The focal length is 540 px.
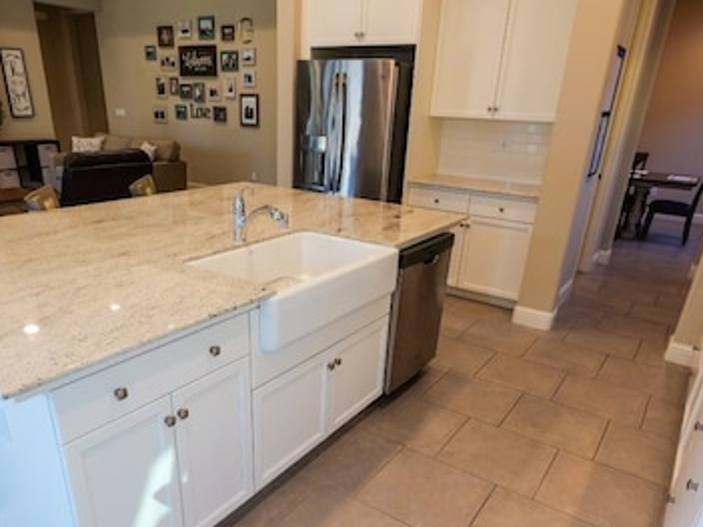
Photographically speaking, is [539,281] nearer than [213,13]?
Yes

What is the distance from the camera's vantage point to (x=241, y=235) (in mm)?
2255

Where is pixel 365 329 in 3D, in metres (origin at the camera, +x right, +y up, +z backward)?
(0.06, -0.31, -2.35)

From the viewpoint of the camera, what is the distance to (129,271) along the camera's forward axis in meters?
1.78

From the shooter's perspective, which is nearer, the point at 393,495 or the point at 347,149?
the point at 393,495

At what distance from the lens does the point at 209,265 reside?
203cm

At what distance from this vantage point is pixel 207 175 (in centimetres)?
820

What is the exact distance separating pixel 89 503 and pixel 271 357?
2.39 ft

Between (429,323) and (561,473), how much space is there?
3.20 feet

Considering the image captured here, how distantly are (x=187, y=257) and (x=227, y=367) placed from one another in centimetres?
53

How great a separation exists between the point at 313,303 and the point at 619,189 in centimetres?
473

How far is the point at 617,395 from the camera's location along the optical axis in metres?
2.96

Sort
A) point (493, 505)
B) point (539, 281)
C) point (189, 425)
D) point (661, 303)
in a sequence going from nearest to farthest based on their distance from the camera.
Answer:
point (189, 425) → point (493, 505) → point (539, 281) → point (661, 303)

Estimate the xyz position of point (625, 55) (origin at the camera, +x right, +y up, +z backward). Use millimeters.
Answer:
(1983, 1461, -4315)

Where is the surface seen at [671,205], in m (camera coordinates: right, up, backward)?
(3.65, 0.59, -6.51)

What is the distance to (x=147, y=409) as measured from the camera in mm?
1382

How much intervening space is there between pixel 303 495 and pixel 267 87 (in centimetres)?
636

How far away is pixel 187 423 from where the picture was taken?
1.53m

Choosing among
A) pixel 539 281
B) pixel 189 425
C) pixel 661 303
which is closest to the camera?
pixel 189 425

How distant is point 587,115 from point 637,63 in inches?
63.9

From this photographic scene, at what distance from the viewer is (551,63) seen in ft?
12.6

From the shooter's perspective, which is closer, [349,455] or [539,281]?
[349,455]

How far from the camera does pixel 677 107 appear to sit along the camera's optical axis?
26.6ft
